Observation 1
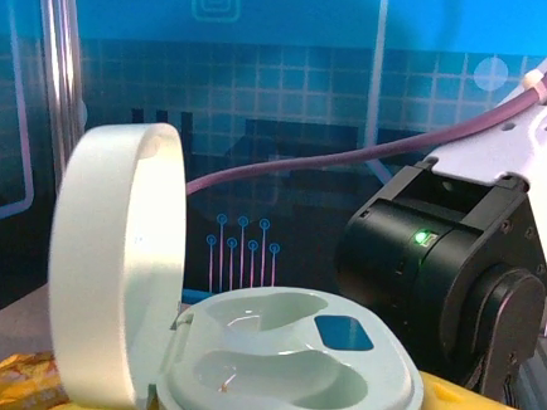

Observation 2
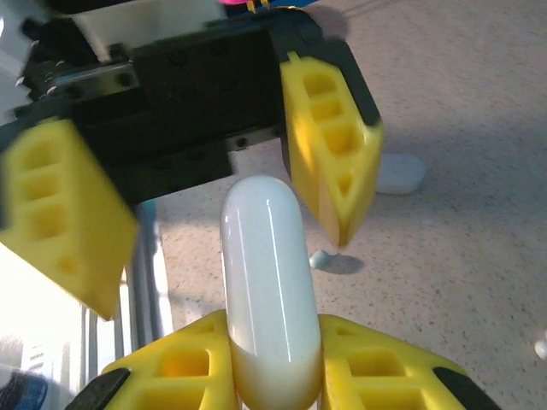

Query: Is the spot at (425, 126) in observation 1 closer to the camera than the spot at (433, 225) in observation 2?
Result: no
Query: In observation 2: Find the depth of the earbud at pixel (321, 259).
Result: about 332 mm
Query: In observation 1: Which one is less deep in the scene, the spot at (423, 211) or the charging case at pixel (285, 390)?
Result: the charging case at pixel (285, 390)
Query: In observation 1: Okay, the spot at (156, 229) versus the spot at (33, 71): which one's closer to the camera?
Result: the spot at (156, 229)
